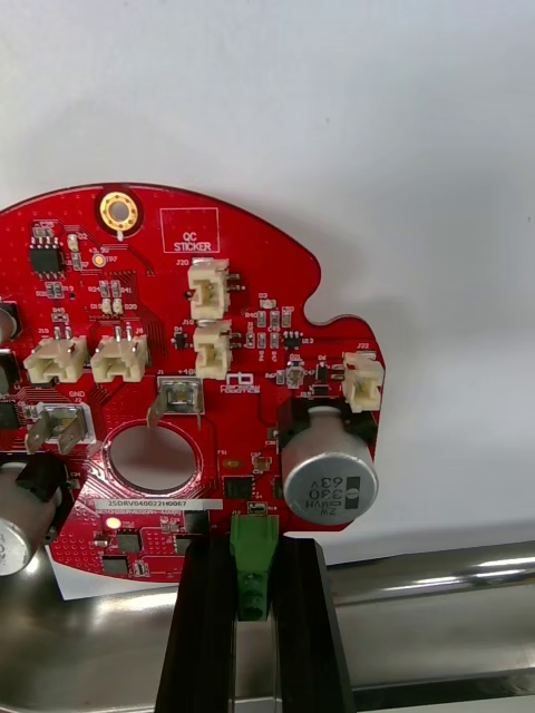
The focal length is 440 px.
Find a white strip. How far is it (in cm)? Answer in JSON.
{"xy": [144, 504], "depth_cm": 10.3}
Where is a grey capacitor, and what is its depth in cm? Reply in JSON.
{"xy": [311, 484], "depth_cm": 8.0}
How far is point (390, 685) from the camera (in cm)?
11.3
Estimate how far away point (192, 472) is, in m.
0.100
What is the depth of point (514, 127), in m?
0.085
